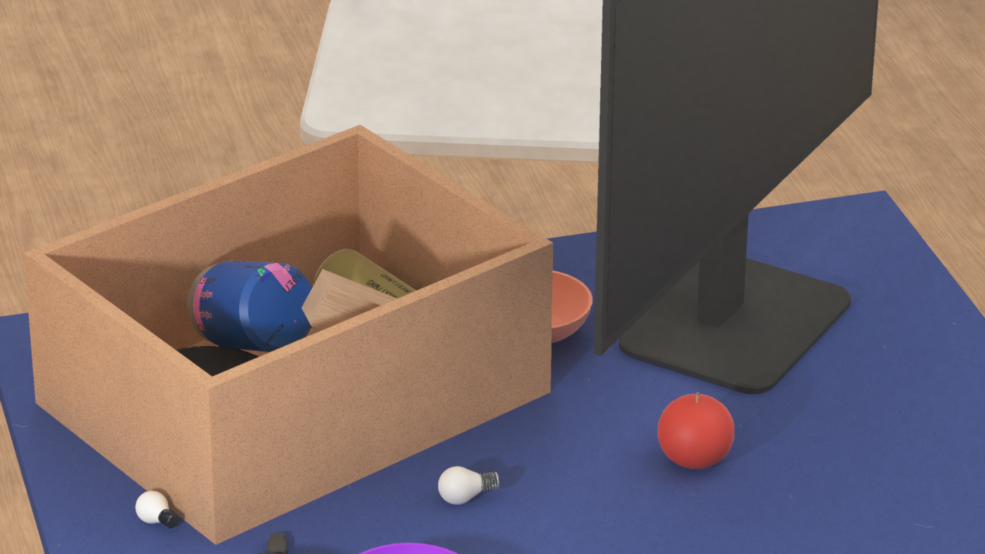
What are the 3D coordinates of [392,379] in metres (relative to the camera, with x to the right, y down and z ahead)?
(-0.092, 0.096, 3.065)

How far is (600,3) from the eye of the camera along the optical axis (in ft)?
14.687

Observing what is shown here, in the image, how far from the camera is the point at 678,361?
325.0 centimetres

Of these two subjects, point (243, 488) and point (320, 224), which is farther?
point (320, 224)

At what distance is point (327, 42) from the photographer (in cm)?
437.3

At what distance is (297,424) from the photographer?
9.862ft

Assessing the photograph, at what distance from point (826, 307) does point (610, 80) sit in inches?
21.33

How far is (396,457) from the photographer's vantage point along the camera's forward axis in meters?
3.113

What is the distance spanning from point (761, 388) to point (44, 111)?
220.6 cm

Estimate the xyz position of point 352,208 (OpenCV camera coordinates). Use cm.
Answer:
(-14.3, -7.0, 335.1)

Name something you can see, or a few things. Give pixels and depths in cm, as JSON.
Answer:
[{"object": "bulb", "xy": [155, 510], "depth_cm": 301.0}, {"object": "plug", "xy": [277, 543], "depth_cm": 298.2}]

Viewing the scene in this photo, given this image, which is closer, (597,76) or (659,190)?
(659,190)

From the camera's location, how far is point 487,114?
420.4 cm

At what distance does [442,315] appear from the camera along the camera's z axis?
3.073 metres

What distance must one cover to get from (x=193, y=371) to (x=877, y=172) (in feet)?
7.411

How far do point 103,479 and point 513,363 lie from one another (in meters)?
0.406

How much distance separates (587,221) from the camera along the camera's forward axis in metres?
4.884

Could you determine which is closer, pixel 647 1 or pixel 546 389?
pixel 647 1
